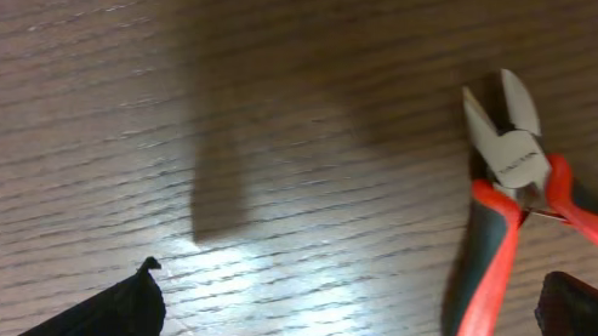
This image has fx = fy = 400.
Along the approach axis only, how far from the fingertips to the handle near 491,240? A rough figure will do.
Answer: 2 centimetres.
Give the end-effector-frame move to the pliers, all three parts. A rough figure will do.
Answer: Right: 5 centimetres; up: 2 centimetres; forward: 2 centimetres.
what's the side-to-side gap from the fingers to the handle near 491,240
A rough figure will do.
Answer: Right: 4 centimetres.
